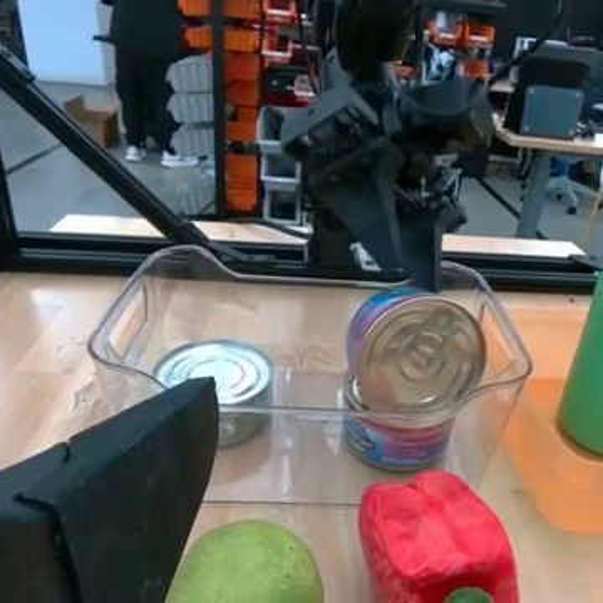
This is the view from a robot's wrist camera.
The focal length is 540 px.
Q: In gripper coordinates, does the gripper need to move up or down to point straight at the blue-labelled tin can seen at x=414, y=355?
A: The gripper should go down.
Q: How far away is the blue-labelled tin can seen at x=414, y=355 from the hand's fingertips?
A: Close to 23 cm.
